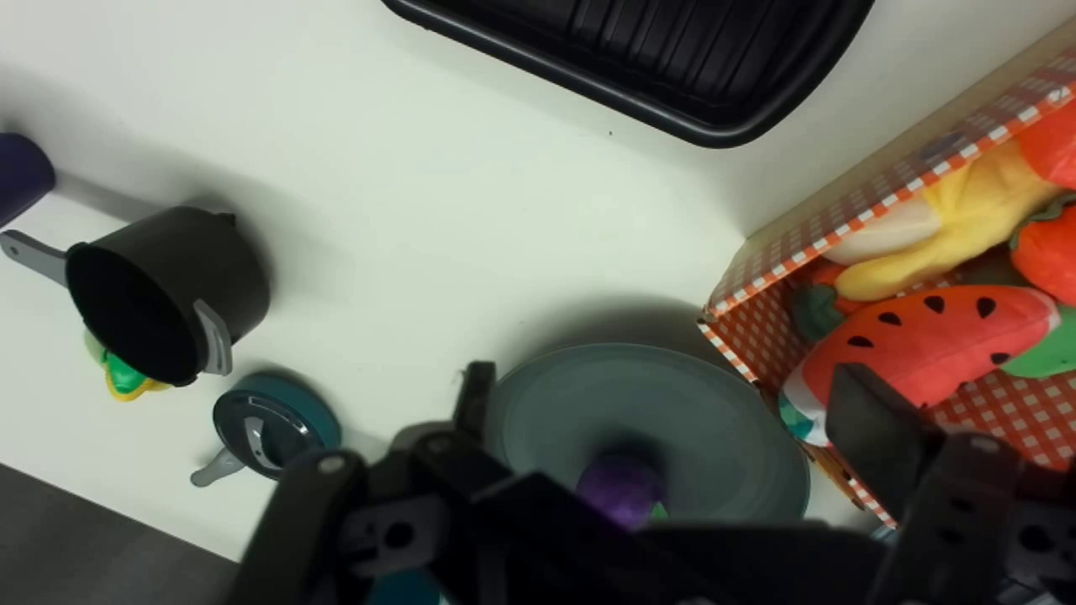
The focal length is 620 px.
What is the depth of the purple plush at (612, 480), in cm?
46.7
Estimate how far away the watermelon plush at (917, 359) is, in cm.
28.8
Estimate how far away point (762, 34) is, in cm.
32.5
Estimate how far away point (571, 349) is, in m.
0.438
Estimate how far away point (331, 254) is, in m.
0.472
